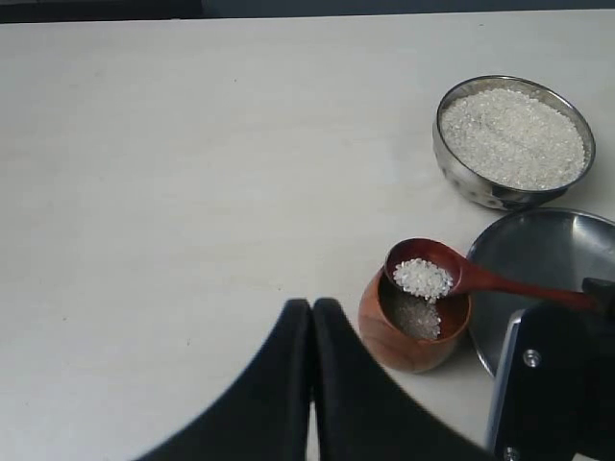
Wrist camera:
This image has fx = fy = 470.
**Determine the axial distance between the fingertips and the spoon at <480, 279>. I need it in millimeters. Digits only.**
188

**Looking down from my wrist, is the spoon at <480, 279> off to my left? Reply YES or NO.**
NO

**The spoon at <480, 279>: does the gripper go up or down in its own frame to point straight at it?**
down

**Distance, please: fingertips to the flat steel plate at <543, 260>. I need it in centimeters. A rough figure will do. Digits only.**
37

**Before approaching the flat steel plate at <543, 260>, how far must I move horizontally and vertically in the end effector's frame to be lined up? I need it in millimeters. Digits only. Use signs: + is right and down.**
[208, 118]

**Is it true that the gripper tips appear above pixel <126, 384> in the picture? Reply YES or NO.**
YES

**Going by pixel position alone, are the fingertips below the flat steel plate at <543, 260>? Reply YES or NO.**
YES

